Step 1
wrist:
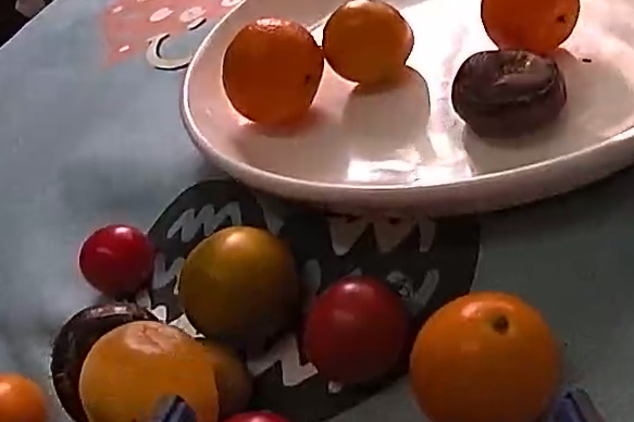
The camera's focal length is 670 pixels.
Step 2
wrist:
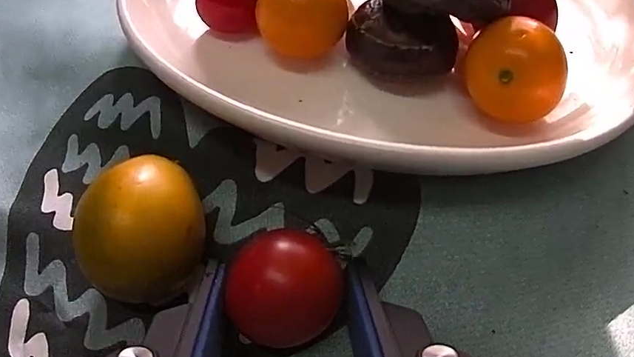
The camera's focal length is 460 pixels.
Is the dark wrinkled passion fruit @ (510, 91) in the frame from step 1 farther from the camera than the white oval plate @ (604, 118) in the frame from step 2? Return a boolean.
true

